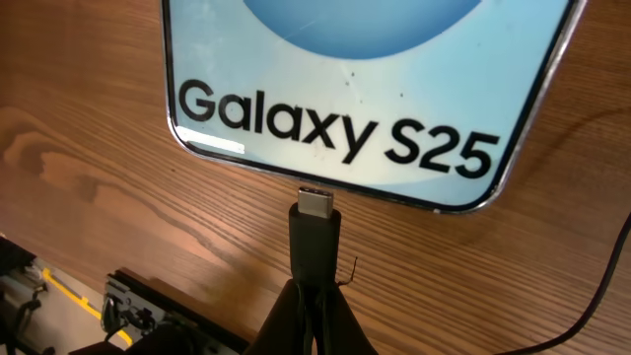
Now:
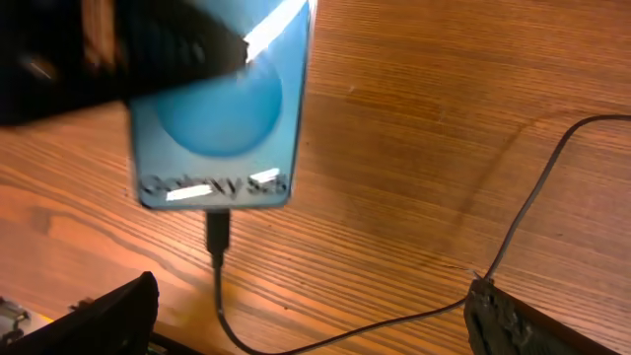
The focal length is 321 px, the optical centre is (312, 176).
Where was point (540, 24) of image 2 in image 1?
[615, 29]
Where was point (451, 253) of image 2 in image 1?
[496, 253]
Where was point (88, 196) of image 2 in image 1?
[136, 169]
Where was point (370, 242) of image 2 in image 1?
[413, 234]
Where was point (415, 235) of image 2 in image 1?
[461, 231]
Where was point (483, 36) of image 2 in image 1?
hidden
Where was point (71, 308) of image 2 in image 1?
[108, 275]
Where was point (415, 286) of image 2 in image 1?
[456, 283]
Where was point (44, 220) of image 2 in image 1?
[91, 189]
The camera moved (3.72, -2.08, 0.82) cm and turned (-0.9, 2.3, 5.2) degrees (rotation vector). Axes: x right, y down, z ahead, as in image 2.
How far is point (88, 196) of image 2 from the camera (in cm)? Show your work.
Same point in image 1: (136, 169)
Lens distortion: small
With the camera's turn undone = (136, 169) rotated by (0.9, -2.3, -5.2) degrees = (119, 181)
Parallax in x = 119 − 88 = 31 px
Pixels from centre = 119 − 312 = -193 px
Depth = (focal length × move right − pixels from centre × move ahead) ÷ parallax = (321 × 3.72 − (-193) × 0.82) ÷ 31 = (1194.12 − (-158.26)) ÷ 31 = 1352.38 ÷ 31 = 43.6 cm
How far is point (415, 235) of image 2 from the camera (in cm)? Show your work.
Same point in image 1: (461, 231)
Lens distortion: small
With the camera's turn undone = (461, 231) rotated by (0.9, -2.3, -5.2) degrees = (449, 212)
Parallax in x = 449 − 415 = 34 px
Pixels from centre = 449 − 312 = 137 px
Depth = (focal length × move right − pixels from centre × move ahead) ÷ parallax = (321 × 3.72 − 137 × 0.82) ÷ 34 = (1194.12 − 112.34) ÷ 34 = 1081.78 ÷ 34 = 31.8 cm
